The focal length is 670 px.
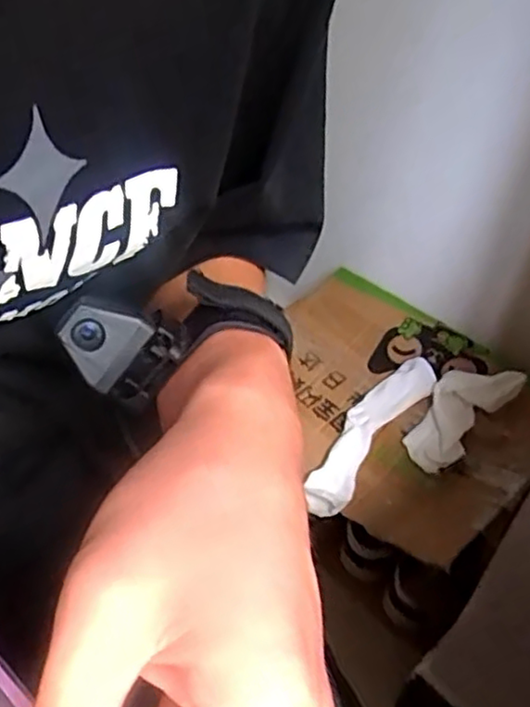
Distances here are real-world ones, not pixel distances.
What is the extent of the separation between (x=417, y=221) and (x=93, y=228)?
0.91 metres

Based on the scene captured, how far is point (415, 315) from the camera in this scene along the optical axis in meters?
1.01

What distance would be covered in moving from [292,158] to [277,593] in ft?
0.73

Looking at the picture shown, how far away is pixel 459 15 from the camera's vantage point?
1002mm

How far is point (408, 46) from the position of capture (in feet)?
3.52

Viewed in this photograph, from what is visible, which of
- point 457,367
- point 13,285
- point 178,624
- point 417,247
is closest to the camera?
point 178,624

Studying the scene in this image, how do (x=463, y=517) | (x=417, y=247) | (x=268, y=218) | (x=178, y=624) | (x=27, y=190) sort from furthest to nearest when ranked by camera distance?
(x=417, y=247) > (x=463, y=517) > (x=268, y=218) > (x=27, y=190) > (x=178, y=624)

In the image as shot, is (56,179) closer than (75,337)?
Yes

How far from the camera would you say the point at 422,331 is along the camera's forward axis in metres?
0.99

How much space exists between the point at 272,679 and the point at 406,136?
1060 mm

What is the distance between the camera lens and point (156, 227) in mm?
267

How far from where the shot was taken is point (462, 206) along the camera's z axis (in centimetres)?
100.8

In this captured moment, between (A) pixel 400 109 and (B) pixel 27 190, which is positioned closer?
(B) pixel 27 190

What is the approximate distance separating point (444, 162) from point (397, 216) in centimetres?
11.2

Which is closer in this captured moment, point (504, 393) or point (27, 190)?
point (27, 190)

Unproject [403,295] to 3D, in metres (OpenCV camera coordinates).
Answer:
(0.226, -0.094, 1.105)

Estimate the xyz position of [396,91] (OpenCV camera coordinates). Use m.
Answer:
(0.208, -0.414, 1.096)

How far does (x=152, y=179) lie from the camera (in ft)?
0.83

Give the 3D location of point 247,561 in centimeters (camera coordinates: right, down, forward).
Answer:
(-0.4, 4.9, 15.6)

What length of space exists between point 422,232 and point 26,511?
2.886ft

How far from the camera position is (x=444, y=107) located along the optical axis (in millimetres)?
1032

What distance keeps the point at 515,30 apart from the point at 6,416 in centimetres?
88.7

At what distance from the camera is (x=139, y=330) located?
243 mm
